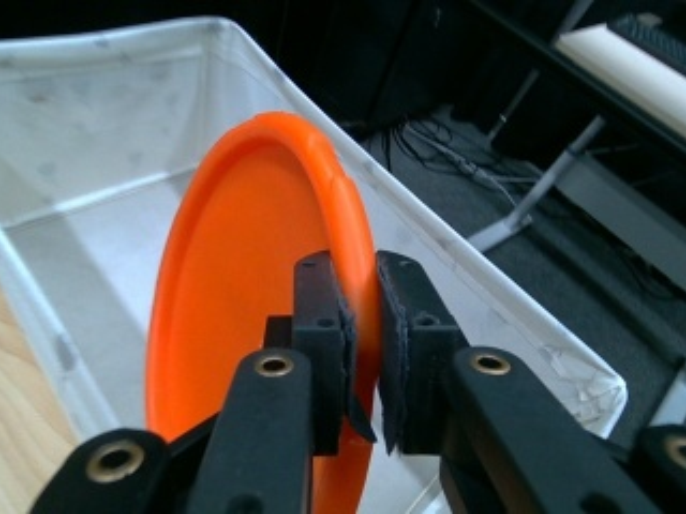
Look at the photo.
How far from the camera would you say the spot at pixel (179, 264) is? That's 237 millimetres.
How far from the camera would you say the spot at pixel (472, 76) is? That's 2036 millimetres.
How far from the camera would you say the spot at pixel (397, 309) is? That's 84 millimetres.
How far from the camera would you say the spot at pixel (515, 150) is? That's 2053 millimetres.
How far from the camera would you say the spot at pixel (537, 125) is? That's 1939 millimetres.
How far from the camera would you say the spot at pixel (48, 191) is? That's 452 millimetres.
